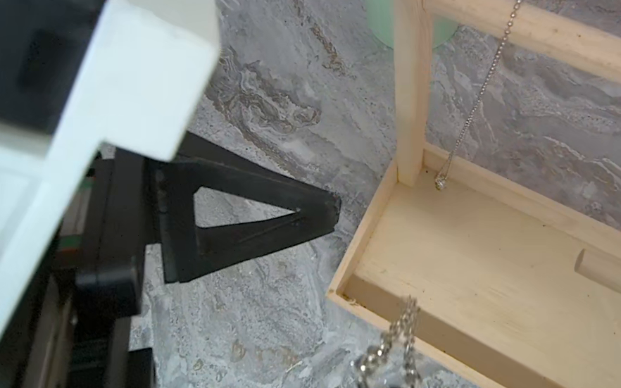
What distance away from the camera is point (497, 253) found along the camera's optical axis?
0.406m

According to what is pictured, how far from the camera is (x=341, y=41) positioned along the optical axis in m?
0.514

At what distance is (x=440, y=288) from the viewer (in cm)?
40.7

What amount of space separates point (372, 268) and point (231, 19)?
12.44 inches

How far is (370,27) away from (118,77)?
0.450 metres

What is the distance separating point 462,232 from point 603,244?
122 mm

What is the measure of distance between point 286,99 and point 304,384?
0.258 metres

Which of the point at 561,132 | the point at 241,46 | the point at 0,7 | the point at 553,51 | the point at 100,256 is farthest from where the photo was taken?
the point at 241,46

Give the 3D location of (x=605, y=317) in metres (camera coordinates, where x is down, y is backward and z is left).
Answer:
(0.097, -0.370, -0.248)

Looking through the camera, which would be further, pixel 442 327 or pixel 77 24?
pixel 442 327

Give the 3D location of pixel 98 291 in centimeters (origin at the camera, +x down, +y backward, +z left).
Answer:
(2.3, -13.7, 5.4)

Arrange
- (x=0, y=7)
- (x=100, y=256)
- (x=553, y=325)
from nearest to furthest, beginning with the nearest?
(x=0, y=7)
(x=100, y=256)
(x=553, y=325)

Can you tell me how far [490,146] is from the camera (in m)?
0.442

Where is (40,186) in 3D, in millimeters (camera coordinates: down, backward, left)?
(-2, -101, 51)

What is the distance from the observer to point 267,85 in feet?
1.680

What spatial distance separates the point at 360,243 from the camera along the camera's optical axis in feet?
1.330

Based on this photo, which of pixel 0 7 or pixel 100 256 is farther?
pixel 100 256

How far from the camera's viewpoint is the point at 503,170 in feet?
1.416

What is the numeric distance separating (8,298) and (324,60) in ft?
1.419

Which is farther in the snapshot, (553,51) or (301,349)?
(301,349)

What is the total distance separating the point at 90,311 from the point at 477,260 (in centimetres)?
33.8

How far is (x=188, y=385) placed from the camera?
0.429 m

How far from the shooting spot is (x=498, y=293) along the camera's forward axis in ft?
1.297
